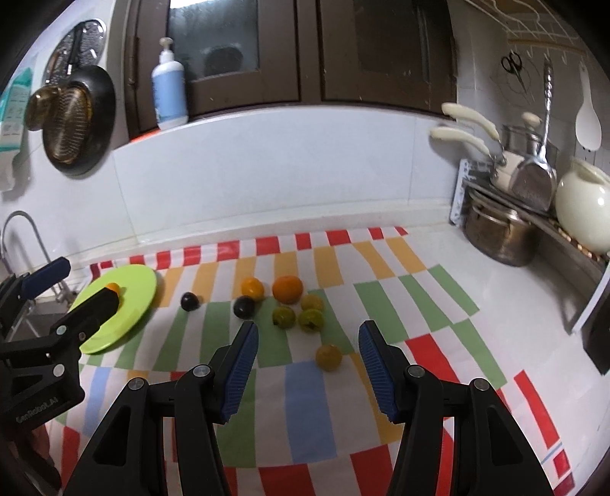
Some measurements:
### I'd like to know which is nearer the camera: the brownish-green fruit at (310, 319) or the steel pot at (494, 228). Use a full sentence.
Of the two, the brownish-green fruit at (310, 319) and the steel pot at (494, 228), the one nearest the camera is the brownish-green fruit.

### Give me the range from the camera to the striped cloth at (308, 431). (Unit: centimetres) Use a full sentence.
The range from the camera to the striped cloth at (308, 431) is 17.2 cm.

### How wide is the brownish-green fruit at (310, 319), for grasping purposes in centimetres? Use a full sentence.
A grasp on the brownish-green fruit at (310, 319) requires a jaw opening of about 3.0 cm.

